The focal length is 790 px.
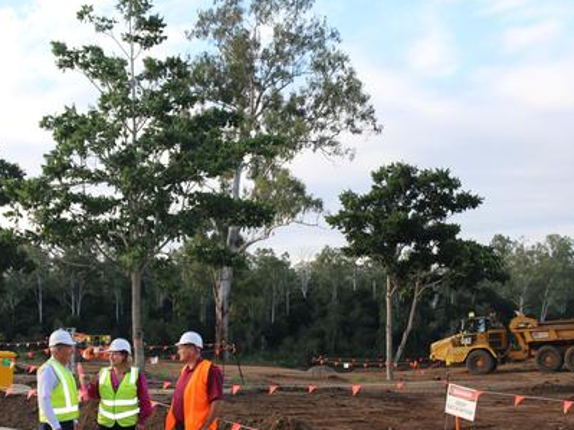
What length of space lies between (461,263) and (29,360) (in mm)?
18491

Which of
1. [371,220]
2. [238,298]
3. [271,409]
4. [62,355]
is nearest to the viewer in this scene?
[62,355]

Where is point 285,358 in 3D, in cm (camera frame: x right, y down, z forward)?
(-11, 968, 5326)

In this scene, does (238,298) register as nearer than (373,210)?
No

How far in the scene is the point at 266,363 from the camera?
4933 cm

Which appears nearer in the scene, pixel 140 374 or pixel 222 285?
pixel 140 374

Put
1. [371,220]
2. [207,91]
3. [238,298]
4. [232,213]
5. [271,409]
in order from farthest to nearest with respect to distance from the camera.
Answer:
1. [238,298]
2. [207,91]
3. [371,220]
4. [232,213]
5. [271,409]

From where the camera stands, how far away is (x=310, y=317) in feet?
215

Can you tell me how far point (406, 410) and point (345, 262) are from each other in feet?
195

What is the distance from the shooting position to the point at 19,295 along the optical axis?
63.2 meters

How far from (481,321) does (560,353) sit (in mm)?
3099

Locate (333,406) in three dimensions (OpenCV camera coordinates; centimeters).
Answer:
(103, 431, 1789)

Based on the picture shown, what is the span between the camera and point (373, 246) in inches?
1149

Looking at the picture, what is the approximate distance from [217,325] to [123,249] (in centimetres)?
1647

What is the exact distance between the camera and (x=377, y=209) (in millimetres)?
29613

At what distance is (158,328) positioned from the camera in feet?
187

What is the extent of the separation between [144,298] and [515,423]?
55496 mm

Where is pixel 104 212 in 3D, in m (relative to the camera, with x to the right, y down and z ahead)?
(-4.42, -0.07, 18.88)

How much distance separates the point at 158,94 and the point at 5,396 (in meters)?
8.54

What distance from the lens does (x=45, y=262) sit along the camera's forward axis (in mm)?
63947

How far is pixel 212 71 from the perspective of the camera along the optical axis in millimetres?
34970

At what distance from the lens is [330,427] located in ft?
46.1

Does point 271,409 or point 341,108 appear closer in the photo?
point 271,409
